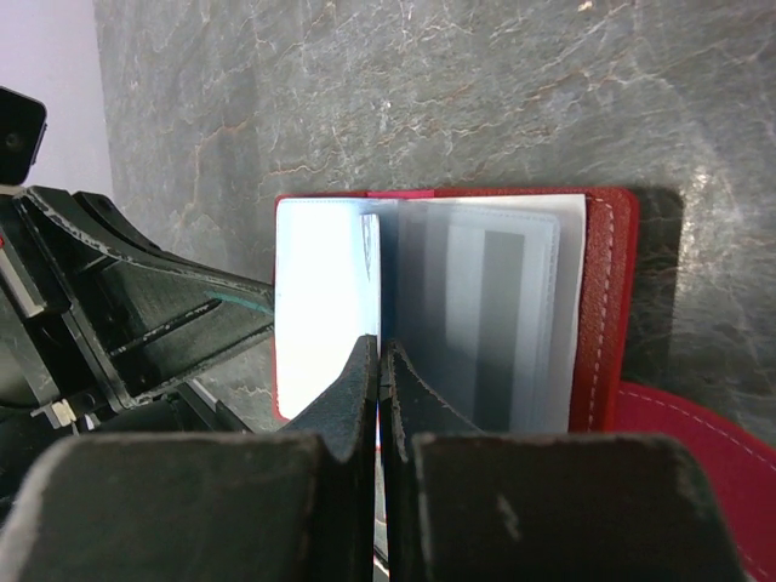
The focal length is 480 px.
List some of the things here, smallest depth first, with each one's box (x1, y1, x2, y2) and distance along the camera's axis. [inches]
1. red leather wallet: [313, 187, 776, 580]; 3.7 in
2. red leather case: [614, 382, 776, 581]; 3.7 in

